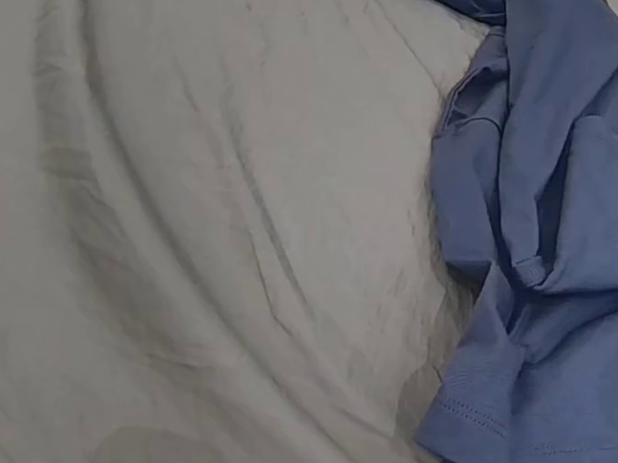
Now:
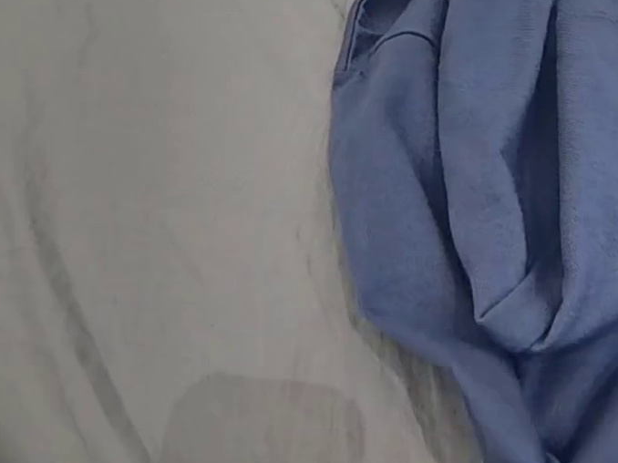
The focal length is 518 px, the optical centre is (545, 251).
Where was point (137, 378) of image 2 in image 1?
[304, 260]
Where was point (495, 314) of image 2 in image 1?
[520, 266]
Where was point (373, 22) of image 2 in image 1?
[462, 105]
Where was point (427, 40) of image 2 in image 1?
[496, 125]
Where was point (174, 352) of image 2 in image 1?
[330, 253]
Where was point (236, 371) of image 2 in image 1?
[366, 272]
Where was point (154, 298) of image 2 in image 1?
[319, 222]
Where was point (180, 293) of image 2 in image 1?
[336, 224]
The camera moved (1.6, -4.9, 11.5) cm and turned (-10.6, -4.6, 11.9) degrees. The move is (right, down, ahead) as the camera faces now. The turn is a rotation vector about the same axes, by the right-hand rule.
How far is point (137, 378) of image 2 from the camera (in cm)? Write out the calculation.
Match in image 1: (304, 260)
Lens distortion: too large to triangulate
Estimated depth ≈ 10.4 cm
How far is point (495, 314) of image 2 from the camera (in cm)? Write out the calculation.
Match in image 1: (520, 266)
Lens distortion: small
With the camera's turn undone = (520, 266) rotated by (10.6, 4.6, -11.9) degrees = (555, 171)
Shift in y = 171 - 314 = -143 px
Pixels from centre = 171 - 251 = -80 px
Depth = (focal length * move down - pixels from centre * move ahead) / shift = (518 * (-4.9) - (-80) * 11.5) / (-143) = (-2538.2 - (-920)) / (-143) = -1618.2 / (-143) = 11.3 cm
